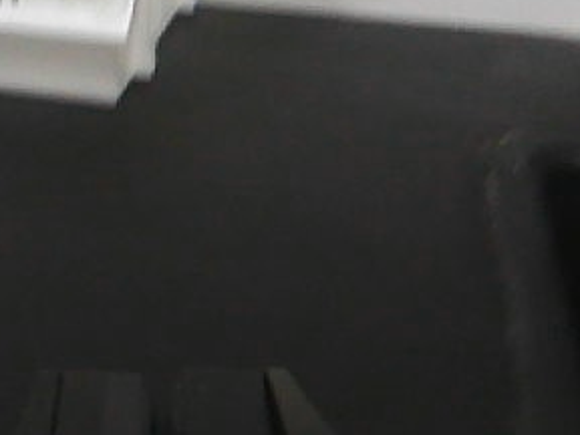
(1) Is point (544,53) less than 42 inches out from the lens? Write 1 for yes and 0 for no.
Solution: 1
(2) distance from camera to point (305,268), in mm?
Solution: 458 millimetres
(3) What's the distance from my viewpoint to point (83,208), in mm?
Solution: 488 millimetres
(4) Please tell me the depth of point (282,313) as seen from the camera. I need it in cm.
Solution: 42.8 centimetres
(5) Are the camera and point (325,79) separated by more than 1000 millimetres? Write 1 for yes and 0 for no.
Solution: 0
